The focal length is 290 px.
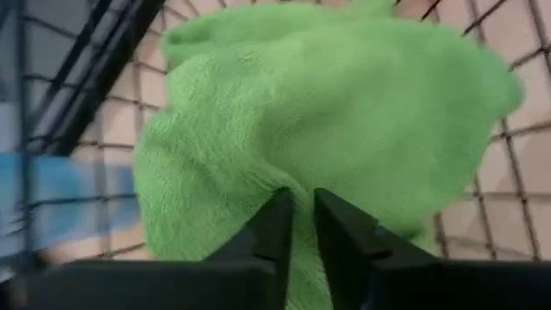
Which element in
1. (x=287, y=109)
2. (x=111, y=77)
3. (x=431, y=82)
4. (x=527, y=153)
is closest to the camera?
(x=287, y=109)

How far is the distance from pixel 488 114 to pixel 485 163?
0.06 metres

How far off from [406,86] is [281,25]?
9.0cm

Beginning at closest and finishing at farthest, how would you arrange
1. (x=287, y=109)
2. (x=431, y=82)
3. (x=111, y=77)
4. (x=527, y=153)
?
(x=287, y=109), (x=431, y=82), (x=527, y=153), (x=111, y=77)

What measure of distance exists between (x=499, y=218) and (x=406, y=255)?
17.1 centimetres

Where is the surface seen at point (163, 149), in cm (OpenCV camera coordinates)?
(-4.6, -0.2, 11.7)

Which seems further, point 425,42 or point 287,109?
point 425,42

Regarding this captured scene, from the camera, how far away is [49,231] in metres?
0.17

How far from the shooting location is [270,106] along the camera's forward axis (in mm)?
117

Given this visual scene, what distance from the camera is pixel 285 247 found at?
0.07 metres

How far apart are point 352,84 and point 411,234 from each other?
7.5 cm

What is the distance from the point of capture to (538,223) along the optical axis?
177 millimetres

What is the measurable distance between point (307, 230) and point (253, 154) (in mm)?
37

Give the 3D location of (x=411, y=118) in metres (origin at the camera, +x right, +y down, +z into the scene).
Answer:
(0.066, -0.018, 0.138)

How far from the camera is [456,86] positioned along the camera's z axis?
14.1cm

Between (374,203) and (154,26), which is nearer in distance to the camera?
(374,203)

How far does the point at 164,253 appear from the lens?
11.3cm

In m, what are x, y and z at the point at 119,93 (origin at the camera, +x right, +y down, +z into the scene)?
(-0.145, -0.058, 0.265)

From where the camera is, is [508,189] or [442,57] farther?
[508,189]

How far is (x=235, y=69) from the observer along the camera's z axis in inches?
4.90

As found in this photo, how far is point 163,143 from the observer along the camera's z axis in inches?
4.58

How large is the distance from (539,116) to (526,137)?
0.053 ft

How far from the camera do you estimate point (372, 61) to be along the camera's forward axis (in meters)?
0.14
